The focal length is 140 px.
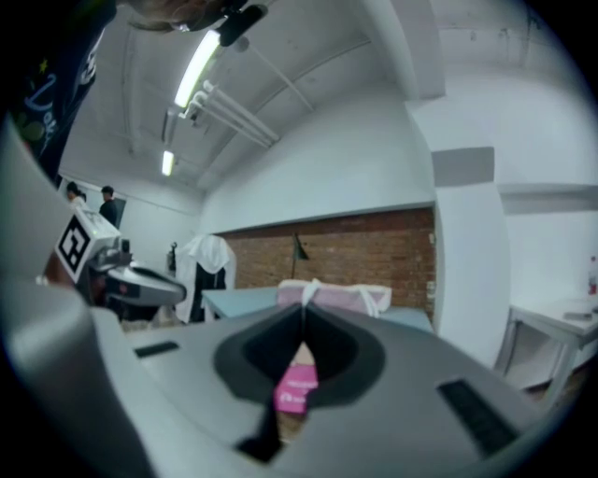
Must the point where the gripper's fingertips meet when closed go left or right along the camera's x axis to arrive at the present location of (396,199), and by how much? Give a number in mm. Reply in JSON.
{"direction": "right", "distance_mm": 602}

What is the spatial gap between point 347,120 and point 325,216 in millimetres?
1027

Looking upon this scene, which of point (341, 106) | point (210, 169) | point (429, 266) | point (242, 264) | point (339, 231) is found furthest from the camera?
point (210, 169)

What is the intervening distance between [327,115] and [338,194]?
112.4 cm

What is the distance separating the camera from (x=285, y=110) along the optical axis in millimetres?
1639

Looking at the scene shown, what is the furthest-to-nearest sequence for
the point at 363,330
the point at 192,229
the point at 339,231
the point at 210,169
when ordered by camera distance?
1. the point at 192,229
2. the point at 210,169
3. the point at 339,231
4. the point at 363,330

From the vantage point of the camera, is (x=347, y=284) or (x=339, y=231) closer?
(x=347, y=284)

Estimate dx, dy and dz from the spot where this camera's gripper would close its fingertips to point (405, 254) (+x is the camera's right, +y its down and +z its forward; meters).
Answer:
(0.680, 0.088, 0.699)

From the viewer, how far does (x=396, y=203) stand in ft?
2.60

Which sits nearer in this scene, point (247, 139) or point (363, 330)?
point (363, 330)

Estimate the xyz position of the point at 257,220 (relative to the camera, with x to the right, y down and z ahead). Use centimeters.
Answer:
(-58.6, -15.5, 170.0)

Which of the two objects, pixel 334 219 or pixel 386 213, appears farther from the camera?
pixel 334 219

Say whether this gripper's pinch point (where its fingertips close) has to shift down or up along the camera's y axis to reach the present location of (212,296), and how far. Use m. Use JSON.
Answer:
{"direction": "down", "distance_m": 0.321}

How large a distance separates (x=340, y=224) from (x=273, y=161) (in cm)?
133.9

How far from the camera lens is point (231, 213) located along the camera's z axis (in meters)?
2.30

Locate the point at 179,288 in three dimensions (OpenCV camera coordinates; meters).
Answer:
(-0.168, 0.074, 0.145)

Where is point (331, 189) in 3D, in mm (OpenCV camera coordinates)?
(224, -358, 1123)

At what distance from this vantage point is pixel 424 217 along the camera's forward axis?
0.77 metres

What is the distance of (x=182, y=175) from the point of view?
3.40m

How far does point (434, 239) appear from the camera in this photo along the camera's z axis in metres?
0.70

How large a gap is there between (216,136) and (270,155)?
1489mm

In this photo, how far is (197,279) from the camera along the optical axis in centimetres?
97.9

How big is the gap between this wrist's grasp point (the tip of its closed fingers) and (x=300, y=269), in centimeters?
124.0

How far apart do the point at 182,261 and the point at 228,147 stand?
2515mm

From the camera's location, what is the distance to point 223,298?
0.71 metres

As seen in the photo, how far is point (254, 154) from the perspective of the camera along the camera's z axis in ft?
7.51

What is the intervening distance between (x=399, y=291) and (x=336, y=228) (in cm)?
67.5
